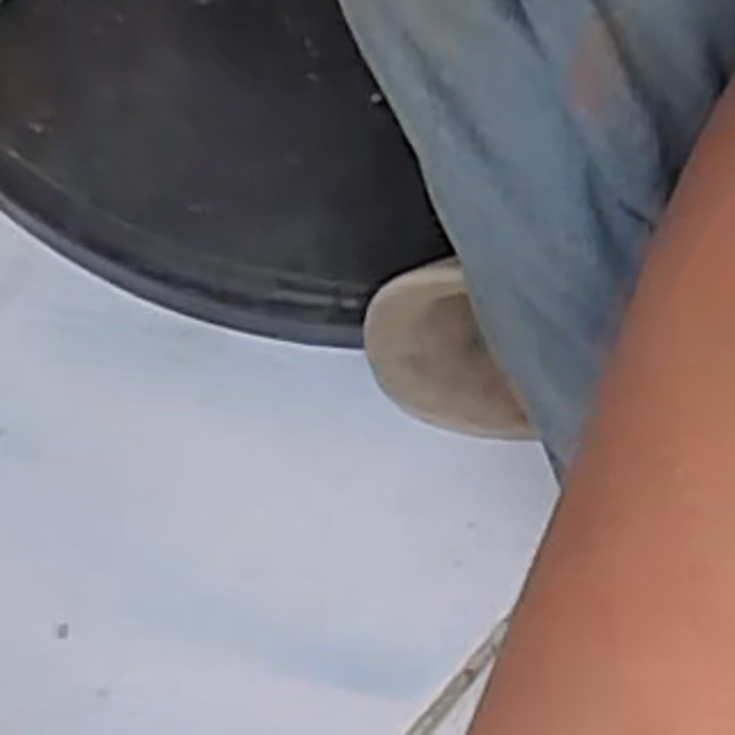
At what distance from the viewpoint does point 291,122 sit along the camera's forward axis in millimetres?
406

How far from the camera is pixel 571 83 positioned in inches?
10.30

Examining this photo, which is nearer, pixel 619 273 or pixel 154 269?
pixel 619 273

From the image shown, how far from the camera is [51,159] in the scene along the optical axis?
1.333 ft

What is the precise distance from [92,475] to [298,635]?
8.3 centimetres

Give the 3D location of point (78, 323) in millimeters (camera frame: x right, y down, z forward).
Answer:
(-95, -14, 432)

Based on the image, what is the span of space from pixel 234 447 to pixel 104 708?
0.09 meters

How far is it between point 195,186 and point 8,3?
0.270 ft

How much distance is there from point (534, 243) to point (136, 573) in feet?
0.63

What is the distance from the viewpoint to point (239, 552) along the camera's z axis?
417mm

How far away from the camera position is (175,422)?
0.42 metres

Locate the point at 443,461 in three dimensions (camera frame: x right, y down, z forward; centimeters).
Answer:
(2.4, 3.0, 42.8)

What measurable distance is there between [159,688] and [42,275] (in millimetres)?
140

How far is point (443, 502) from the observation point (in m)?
0.43

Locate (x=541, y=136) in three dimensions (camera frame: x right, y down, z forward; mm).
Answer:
(35, -46, 270)

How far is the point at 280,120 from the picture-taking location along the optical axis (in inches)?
15.99

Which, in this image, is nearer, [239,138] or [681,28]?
[681,28]

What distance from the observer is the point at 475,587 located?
0.42 m

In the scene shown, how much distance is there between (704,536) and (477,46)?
107 millimetres

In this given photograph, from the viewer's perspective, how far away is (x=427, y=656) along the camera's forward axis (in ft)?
1.36

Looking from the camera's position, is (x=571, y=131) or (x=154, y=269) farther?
(x=154, y=269)
